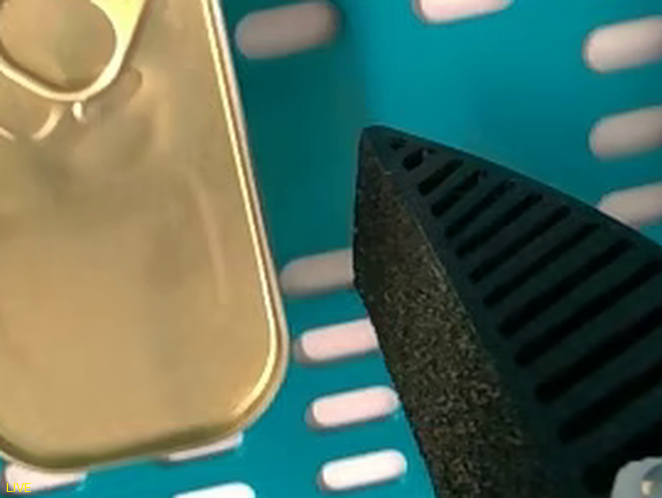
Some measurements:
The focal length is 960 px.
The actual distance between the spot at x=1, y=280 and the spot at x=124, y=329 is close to 2 centimetres.
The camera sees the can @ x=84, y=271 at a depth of 16 centimetres.
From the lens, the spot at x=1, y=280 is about 15 centimetres away.
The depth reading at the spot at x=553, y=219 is 11 centimetres.
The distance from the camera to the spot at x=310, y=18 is 20 centimetres.
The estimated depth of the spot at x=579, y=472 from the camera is 8 centimetres.
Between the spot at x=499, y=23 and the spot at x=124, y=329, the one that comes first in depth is the spot at x=124, y=329.
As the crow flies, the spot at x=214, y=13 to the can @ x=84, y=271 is 5 centimetres.
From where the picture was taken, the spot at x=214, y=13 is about 14 centimetres away.
